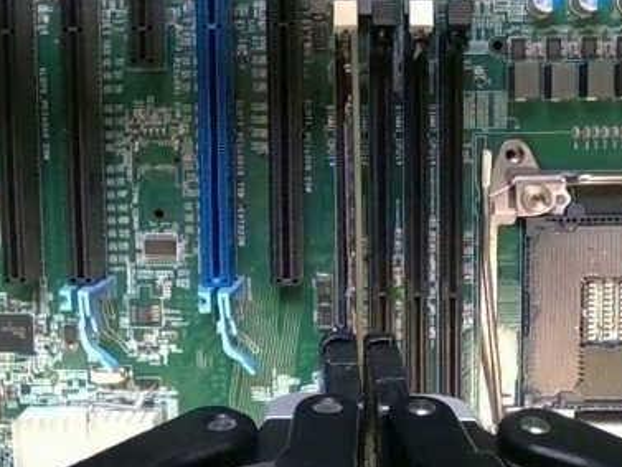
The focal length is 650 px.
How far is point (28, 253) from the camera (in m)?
0.20
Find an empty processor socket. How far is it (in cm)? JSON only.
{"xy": [607, 304], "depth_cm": 19.1}
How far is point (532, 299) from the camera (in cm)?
19.2
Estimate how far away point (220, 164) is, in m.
0.19
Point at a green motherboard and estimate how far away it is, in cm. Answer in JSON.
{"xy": [155, 170], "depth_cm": 19.8}
